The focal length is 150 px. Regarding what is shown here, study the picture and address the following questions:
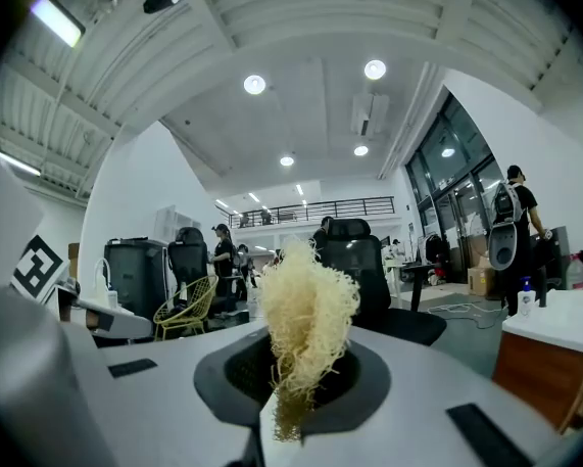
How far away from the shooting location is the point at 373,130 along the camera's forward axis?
13.213 feet

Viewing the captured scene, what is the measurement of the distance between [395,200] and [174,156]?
22.471ft

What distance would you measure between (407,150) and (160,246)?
617.9cm

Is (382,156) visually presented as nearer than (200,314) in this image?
No

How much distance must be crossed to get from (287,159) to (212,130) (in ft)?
9.598

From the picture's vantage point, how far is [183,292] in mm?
1138

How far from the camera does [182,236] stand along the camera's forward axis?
1.216m

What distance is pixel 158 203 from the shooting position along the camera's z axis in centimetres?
237.8

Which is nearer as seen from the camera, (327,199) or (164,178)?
(164,178)

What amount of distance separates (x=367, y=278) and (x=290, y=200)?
6.114 metres

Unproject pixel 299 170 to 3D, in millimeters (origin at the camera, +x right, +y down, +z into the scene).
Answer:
(325, -2668, 6282)

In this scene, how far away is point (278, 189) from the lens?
670.7 centimetres

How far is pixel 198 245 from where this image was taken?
1211 millimetres

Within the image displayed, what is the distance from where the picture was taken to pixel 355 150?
4.813m

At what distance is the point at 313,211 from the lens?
618.2 cm

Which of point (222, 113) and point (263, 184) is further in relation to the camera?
point (263, 184)

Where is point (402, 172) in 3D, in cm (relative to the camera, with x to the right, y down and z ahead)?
(383.1, -219.7, 447.8)

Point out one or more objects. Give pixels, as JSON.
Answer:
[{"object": "yellow sponge", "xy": [306, 304]}]
